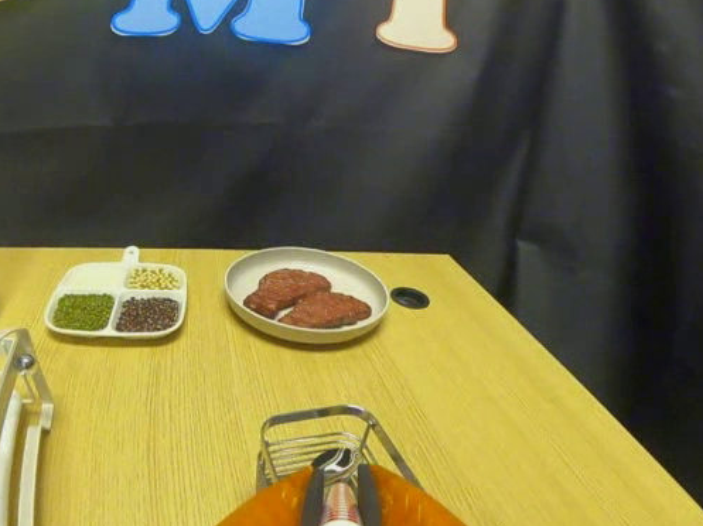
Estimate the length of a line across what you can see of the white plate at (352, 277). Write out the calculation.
Real span ~ 19.9 cm
Opposite edges: (224, 279), (385, 311)
Apparent span = sqrt((385 - 224)**2 + (311 - 279)**2) = 164 px
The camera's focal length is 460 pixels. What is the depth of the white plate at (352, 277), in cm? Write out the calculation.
Distance = focal length * real span / apparent span = 460 * 19.9 / 164 = 55.8 cm
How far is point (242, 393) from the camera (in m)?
0.388
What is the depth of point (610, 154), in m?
0.816
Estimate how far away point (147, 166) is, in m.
0.717
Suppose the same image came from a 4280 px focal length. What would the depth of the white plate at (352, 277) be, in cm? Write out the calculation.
Distance = focal length * real span / apparent span = 4280 * 19.9 / 164 = 519.3 cm
